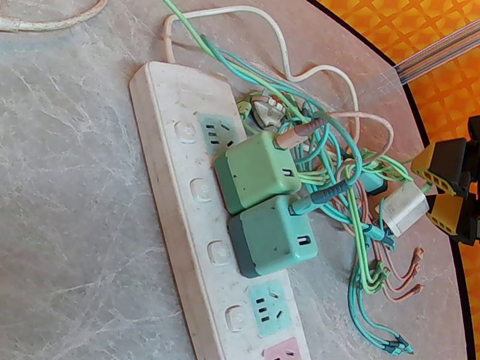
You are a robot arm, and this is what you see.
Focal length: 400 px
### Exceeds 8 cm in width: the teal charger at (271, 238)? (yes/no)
No

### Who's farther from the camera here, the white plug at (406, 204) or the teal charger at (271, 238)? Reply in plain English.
Between the teal charger at (271, 238) and the white plug at (406, 204), the one that lies farther from the camera is the white plug.

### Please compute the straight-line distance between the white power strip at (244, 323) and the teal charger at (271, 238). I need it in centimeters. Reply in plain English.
The actual distance between the white power strip at (244, 323) and the teal charger at (271, 238) is close to 5.6 cm.

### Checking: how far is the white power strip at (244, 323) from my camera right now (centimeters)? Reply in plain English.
The picture puts the white power strip at (244, 323) at a depth of 24.4 cm.

